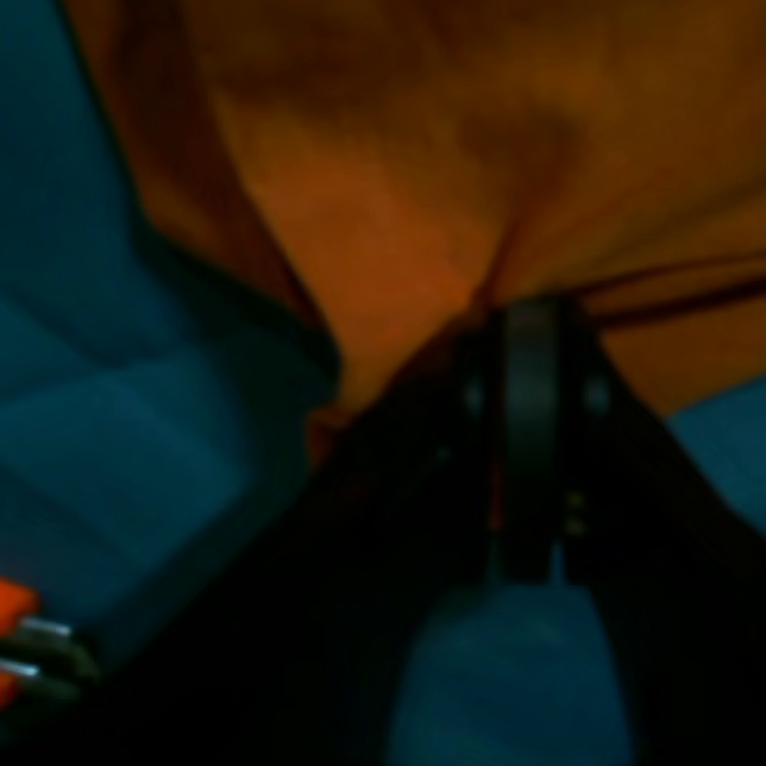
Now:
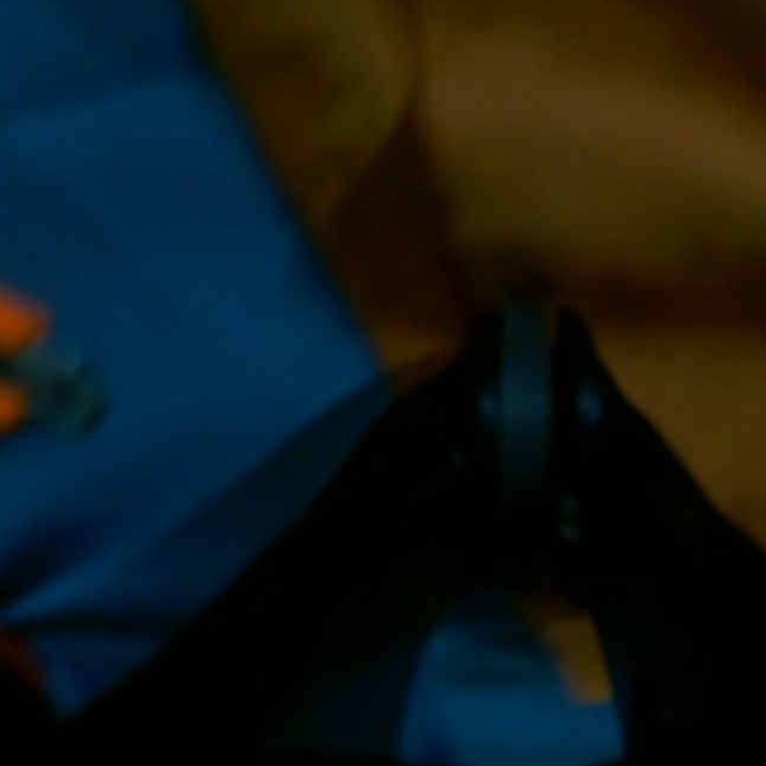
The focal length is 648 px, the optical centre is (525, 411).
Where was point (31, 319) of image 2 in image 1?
[15, 602]
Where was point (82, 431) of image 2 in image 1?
[79, 691]
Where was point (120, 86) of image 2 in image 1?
[77, 392]
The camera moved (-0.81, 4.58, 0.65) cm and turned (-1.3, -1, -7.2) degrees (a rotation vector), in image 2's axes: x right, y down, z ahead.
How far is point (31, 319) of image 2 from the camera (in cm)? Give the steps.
Match in image 1: (15, 602)
Lens distortion: small
Without the rotation = (15, 602) rotated by (1.3, 1, 7.2) degrees = (17, 520)
Parallax in y = 520 − 319 = 201 px
Pixels from centre = 520 − 411 = 109 px
Depth = (focal length × move down − pixels from centre × move ahead) / parallax = (648 × 4.58 − 109 × 0.65) / 201 = (2967.84 − 70.85) / 201 = 2896.99 / 201 = 14.4 cm
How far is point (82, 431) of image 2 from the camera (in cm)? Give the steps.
Match in image 1: (79, 691)
Lens distortion: small
Without the rotation = (79, 691) rotated by (1.3, 1, 7.2) degrees = (69, 615)
Parallax in y = 615 − 431 = 184 px
Pixels from centre = 615 − 411 = 204 px
Depth = (focal length × move down − pixels from centre × move ahead) / parallax = (648 × 4.58 − 204 × 0.65) / 184 = (2967.84 − 132.6) / 184 = 2835.24 / 184 = 15.4 cm
